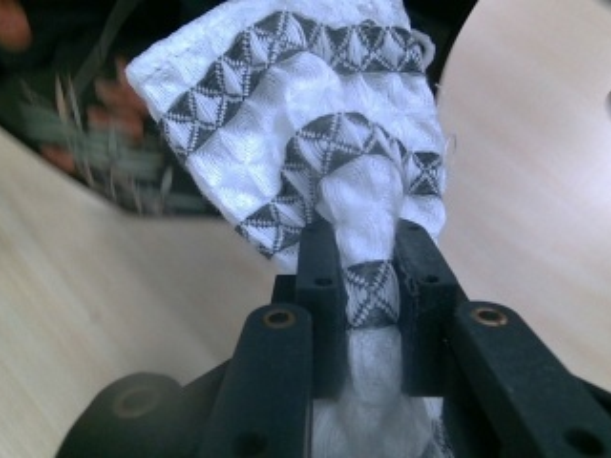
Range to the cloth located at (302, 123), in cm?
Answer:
around 9.7 cm
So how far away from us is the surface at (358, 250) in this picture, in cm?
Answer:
around 8.9 cm
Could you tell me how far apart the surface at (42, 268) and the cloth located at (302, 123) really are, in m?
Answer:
around 0.191 m
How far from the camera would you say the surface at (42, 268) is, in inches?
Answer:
around 8.8 in
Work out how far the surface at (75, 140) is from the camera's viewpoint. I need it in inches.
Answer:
around 7.2 in
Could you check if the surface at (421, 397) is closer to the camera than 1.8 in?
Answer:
no
